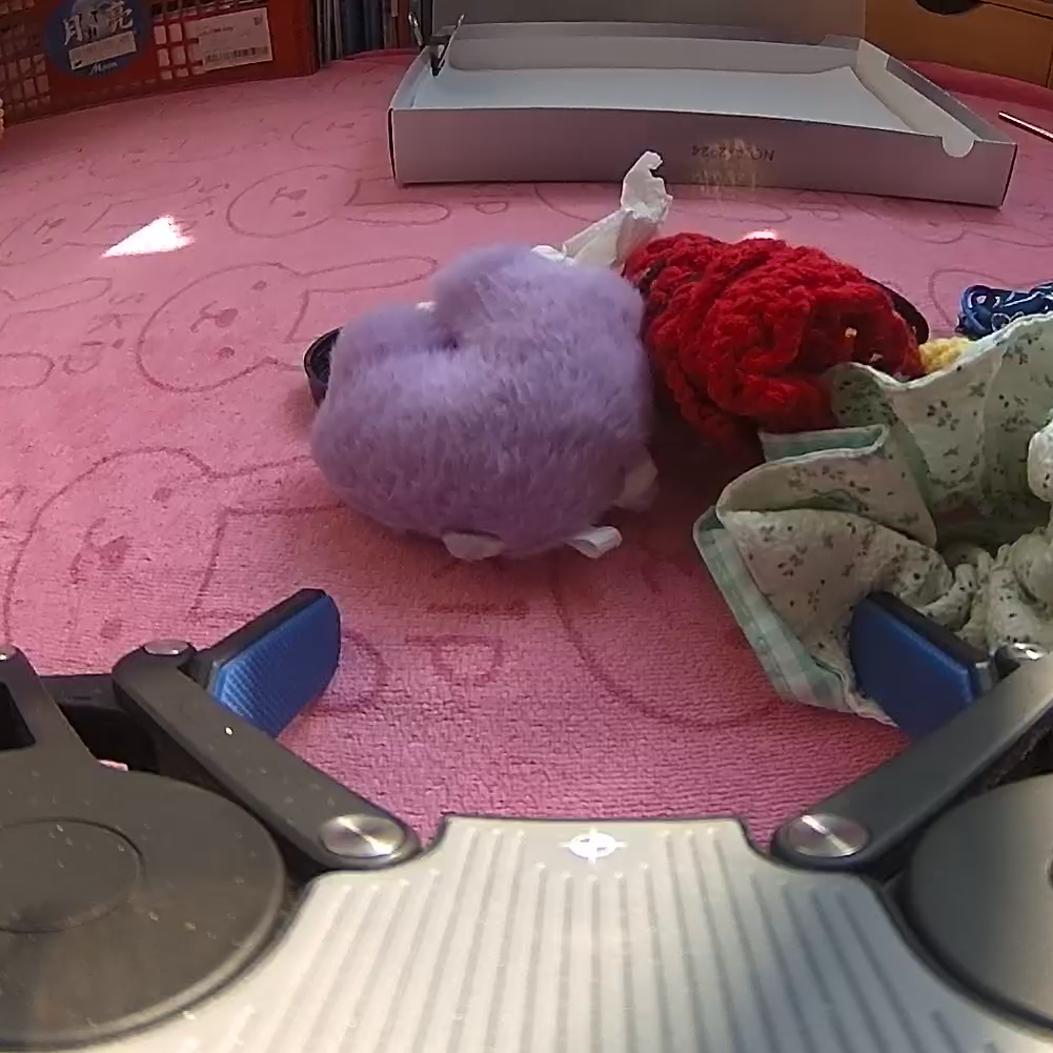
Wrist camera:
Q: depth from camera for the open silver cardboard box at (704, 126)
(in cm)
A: 32.1 cm.
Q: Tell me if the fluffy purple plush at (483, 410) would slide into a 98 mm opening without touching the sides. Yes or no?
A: Yes.
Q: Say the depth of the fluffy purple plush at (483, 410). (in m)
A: 0.157 m.
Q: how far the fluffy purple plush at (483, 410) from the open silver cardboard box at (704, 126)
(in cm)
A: 21.6 cm.
